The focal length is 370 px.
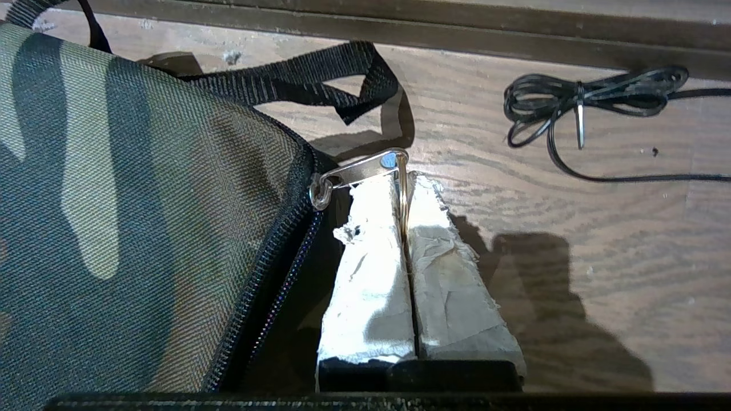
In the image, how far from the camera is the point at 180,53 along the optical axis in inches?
13.64

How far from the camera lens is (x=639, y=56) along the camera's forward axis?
25.5 centimetres

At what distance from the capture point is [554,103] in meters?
0.276

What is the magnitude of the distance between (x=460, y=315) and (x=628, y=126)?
0.273 m

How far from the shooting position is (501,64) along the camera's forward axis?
0.953ft

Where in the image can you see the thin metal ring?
[404, 189]

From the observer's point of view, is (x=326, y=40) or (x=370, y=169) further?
(x=326, y=40)

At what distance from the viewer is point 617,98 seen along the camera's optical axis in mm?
269

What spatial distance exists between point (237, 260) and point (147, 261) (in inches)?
1.46

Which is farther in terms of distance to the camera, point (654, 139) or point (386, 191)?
point (654, 139)

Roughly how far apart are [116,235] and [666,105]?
34.8 cm

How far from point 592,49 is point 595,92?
0.030 meters

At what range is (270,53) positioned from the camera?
327mm

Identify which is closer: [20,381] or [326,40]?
[20,381]

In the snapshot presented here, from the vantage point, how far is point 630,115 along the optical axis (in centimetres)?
27.0

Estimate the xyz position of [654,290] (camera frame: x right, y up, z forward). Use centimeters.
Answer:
(20.2, -5.8, 25.5)

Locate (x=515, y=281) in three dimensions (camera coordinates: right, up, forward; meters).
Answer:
(0.111, -0.054, 0.274)

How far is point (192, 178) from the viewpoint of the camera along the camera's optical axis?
0.133 metres
